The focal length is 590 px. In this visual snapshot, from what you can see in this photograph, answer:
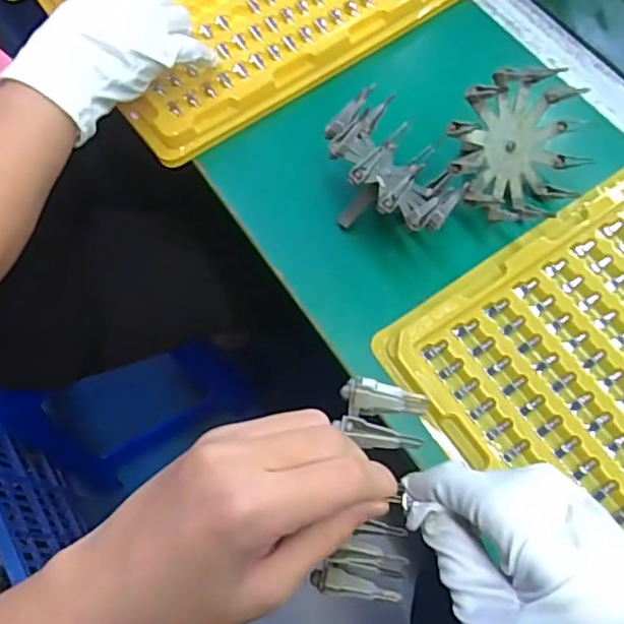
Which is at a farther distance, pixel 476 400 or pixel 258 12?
pixel 258 12

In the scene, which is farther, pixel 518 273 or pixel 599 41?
pixel 599 41

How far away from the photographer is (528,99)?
41.7 cm

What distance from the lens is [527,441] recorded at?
1.243ft

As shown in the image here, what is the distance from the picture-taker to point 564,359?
39.6 centimetres

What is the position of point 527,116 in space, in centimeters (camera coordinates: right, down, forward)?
(15.4, -13.9, 42.2)

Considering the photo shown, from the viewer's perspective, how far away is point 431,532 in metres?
0.24

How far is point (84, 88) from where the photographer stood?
1.309 ft

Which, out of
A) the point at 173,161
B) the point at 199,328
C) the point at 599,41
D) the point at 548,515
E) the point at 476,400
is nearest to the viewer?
the point at 548,515

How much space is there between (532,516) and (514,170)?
28.8 cm

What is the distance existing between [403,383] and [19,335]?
0.41 m

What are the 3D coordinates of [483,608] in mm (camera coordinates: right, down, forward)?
(64, 111, 222)

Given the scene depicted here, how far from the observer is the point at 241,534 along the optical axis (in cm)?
20.8

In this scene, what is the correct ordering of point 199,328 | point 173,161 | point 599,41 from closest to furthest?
1. point 173,161
2. point 599,41
3. point 199,328

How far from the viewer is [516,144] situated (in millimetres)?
422

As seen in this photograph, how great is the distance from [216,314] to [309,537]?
0.44 metres

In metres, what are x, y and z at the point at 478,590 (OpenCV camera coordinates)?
(0.063, 0.106, 0.225)

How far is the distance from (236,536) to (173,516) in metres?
0.03

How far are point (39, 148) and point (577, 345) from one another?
1.243 feet

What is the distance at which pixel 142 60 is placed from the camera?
425 mm

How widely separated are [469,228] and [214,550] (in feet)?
1.05

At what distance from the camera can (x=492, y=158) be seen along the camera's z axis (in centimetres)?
41.8

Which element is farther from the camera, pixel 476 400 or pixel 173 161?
pixel 173 161
